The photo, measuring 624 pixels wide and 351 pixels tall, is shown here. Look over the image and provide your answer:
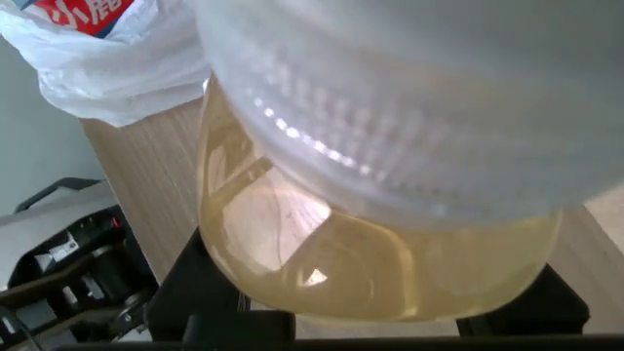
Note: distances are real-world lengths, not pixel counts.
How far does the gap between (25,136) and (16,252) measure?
44.8 centimetres

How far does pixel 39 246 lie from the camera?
33.14 inches

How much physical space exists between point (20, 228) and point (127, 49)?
89.8 centimetres

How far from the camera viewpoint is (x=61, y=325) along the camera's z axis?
2.339ft

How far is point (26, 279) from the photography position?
79.0cm

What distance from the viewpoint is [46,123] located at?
108.5 centimetres

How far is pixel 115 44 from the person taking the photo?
0.259m

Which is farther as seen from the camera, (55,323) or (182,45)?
(55,323)

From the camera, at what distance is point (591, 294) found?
35.6 centimetres

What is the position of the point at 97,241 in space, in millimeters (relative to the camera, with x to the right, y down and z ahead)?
(-581, 181, 859)

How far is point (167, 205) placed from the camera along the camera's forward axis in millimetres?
331

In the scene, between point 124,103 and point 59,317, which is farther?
point 59,317

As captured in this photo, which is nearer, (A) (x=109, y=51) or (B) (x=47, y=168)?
(A) (x=109, y=51)

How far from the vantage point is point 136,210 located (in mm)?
326

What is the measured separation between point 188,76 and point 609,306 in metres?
0.521

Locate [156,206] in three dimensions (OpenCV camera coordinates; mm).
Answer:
(-160, 33, 329)

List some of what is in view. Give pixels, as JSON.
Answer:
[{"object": "bottle", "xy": [370, 253]}]

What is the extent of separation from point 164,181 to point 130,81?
104 millimetres
